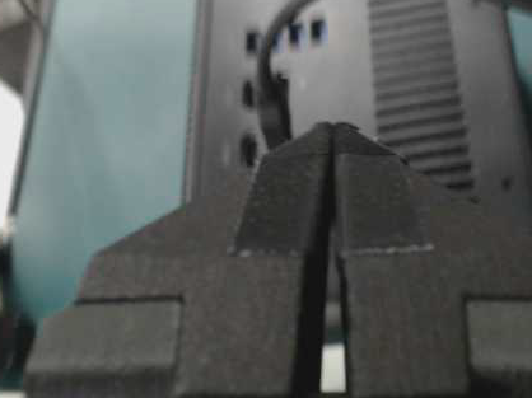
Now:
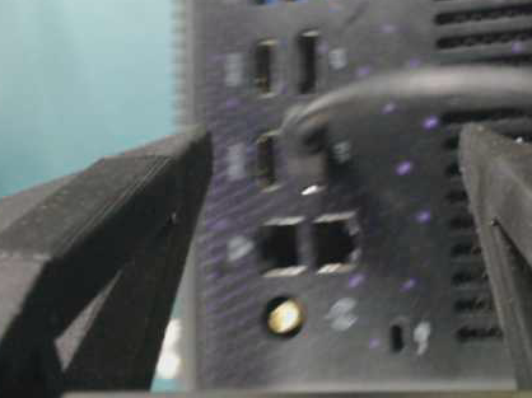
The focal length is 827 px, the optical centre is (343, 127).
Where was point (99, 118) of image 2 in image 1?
hidden
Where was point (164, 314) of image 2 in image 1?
on the gripper
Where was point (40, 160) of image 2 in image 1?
hidden
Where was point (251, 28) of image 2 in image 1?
[248, 77]
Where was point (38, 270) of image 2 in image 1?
on the gripper
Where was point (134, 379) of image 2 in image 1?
on the gripper
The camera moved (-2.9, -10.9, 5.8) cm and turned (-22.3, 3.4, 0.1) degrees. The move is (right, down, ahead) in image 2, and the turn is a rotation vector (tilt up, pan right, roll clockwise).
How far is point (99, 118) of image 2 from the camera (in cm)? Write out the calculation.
Same point in image 1: hidden, so can't triangulate
Depth by eye ≈ 43.8 cm
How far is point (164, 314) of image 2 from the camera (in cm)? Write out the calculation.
Same point in image 1: it moves with the camera, so can't triangulate
Depth by eye ≈ 12.8 cm
